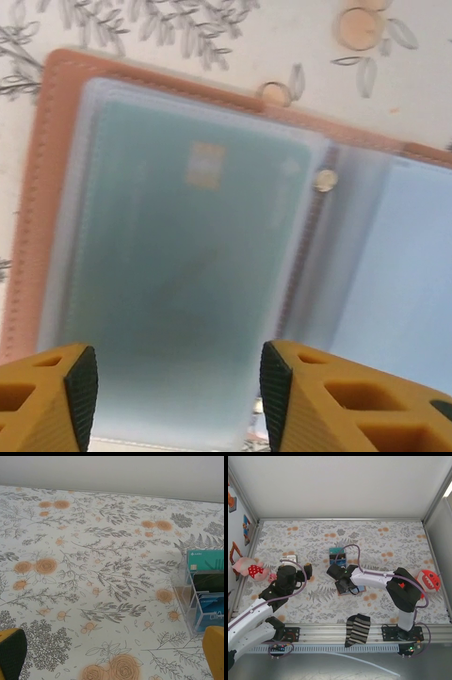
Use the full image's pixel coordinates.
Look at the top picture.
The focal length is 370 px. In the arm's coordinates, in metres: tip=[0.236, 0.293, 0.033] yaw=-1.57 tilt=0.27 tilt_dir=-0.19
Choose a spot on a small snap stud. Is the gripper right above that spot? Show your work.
Small snap stud: pixel (327, 179)
Where the gripper would land: (176, 333)
Error right in the image ≈ 0.044 m
Error up in the image ≈ 0.044 m
Image right, in the arm's axes = (cos(yaw), sin(yaw)) = (cos(-1.57), sin(-1.57)) = (0.001, -1.000)
Image up, in the arm's axes = (-sin(yaw), cos(yaw)) = (1.000, 0.001)
Move = error right × image right + error up × image up = 0.044 × (0.001, -1.000) + 0.044 × (1.000, 0.001) = (0.044, -0.044) m
New position = tip + move = (0.236, 0.293) + (0.044, -0.044) = (0.280, 0.249) m
Distance to move = √(0.044² + (-0.044)²) = 0.062 m
Lined up (within 0.02 m)? 0.062 ≥ 0.02, so no
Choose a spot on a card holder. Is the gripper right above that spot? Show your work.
Card holder: pixel (23, 236)
Where the gripper would land: (176, 333)
Error right in the image ≈ -0.043 m
Error up in the image ≈ 0.029 m
Image right, in the arm's axes = (cos(yaw), sin(yaw)) = (cos(-1.57), sin(-1.57)) = (0.001, -1.000)
Image up, in the arm's axes = (-sin(yaw), cos(yaw)) = (1.000, 0.001)
Move = error right × image right + error up × image up = -0.043 × (0.001, -1.000) + 0.029 × (1.000, 0.001) = (0.029, 0.043) m
New position = tip + move = (0.236, 0.293) + (0.029, 0.043) = (0.265, 0.336) m
Distance to move = √(0.029² + 0.043²) = 0.052 m
Lined up (within 0.02 m)? 0.052 ≥ 0.02, so no
